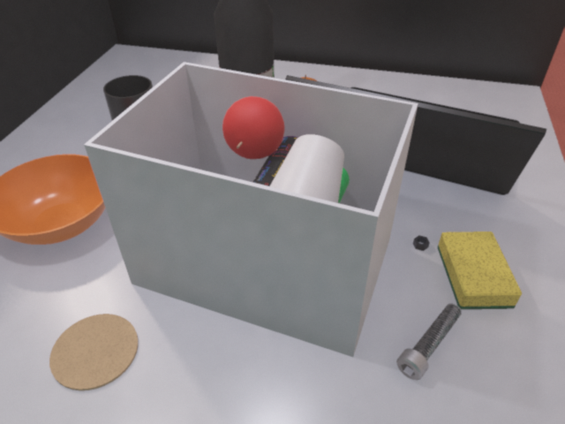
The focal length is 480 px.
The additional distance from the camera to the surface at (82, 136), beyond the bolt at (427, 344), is 35.4 cm.
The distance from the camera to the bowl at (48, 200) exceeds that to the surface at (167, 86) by 15.5 cm.
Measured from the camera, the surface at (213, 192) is 45.8 cm away.
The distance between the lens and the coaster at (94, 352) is 55.2 cm.
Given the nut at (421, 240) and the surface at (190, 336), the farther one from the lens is the nut at (421, 240).
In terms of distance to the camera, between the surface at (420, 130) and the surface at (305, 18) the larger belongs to the surface at (305, 18).
